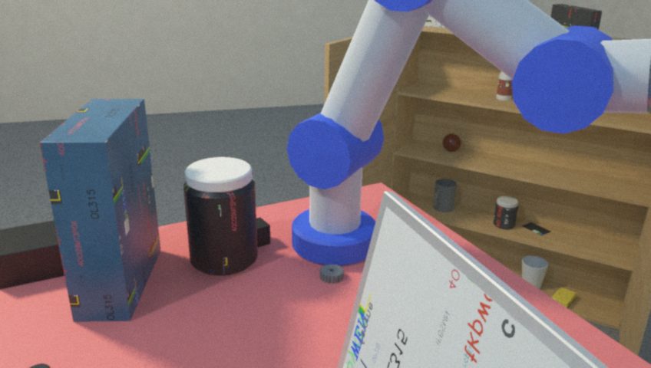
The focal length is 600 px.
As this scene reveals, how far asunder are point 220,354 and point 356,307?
0.658 ft

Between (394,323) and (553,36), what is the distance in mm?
322

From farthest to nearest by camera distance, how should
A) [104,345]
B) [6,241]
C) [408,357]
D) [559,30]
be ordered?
1. [6,241]
2. [104,345]
3. [559,30]
4. [408,357]

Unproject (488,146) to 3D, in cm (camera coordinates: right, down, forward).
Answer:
(58.4, -13.3, 213.7)

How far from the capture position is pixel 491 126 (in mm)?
2106

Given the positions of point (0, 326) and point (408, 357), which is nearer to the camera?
point (408, 357)

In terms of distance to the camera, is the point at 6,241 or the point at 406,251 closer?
the point at 406,251

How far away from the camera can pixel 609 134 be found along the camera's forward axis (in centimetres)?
191.9

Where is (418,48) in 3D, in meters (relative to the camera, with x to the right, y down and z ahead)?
(0.329, -0.483, 2.127)

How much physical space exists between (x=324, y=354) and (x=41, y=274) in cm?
36.3

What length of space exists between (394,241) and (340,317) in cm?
26.2

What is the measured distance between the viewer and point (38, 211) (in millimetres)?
2676

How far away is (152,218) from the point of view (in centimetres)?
74.3

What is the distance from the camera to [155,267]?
0.75 metres

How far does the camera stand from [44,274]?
0.72 m

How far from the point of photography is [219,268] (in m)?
0.72

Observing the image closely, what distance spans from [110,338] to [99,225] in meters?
0.12

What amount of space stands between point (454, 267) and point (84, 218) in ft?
1.31

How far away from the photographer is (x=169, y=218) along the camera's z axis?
8.611ft

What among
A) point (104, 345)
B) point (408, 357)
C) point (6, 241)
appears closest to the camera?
point (408, 357)

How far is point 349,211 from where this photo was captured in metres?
0.76

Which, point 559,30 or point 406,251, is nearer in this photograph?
point 406,251

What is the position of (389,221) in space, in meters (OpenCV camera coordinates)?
(0.046, 0.027, 0.430)
